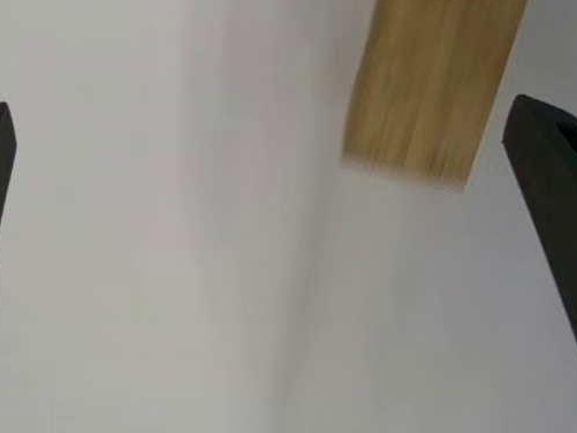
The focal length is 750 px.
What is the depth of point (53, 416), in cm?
28.7
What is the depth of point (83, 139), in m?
0.223
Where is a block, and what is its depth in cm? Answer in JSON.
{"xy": [446, 28], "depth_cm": 14.6}
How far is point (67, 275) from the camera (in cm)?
25.0
